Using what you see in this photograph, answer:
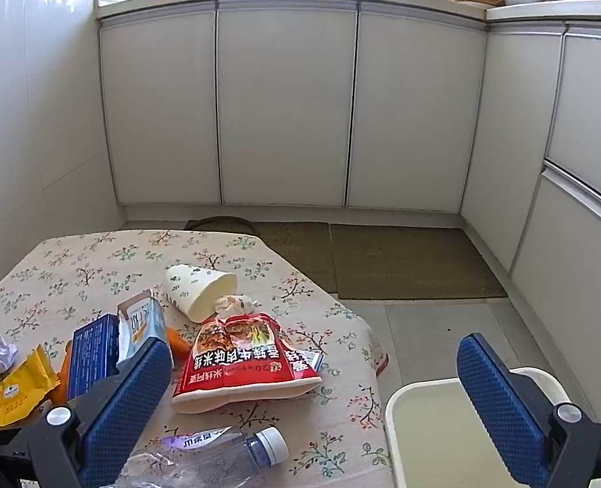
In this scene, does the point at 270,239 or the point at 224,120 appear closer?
the point at 224,120

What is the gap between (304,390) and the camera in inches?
12.08

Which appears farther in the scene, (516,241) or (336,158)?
(336,158)

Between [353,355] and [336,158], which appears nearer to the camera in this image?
[353,355]

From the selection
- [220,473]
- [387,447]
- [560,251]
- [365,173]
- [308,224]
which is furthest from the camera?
[308,224]

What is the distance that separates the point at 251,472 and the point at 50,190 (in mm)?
871

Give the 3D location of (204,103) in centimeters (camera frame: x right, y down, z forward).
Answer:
(-28.5, -41.1, 96.4)

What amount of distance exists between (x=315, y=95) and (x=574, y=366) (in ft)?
3.06

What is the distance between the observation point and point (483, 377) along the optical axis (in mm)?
89

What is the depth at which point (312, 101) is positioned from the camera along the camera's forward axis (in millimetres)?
959

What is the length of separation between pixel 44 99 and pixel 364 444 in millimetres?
975

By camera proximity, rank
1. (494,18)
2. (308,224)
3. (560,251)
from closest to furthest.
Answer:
(560,251), (494,18), (308,224)

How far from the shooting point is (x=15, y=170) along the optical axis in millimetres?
615

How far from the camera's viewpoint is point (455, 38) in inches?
32.89

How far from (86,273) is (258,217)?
74.1cm

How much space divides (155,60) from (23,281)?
746 mm

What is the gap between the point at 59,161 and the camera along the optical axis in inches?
30.79

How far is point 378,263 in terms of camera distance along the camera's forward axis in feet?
3.28

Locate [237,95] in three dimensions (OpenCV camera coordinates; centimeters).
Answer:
(-18.4, -42.7, 95.1)

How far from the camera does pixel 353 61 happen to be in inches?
35.29

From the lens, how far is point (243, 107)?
0.97 metres

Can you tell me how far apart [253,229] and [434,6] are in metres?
0.90

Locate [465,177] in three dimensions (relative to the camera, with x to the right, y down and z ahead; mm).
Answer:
(535, -217, 1056)
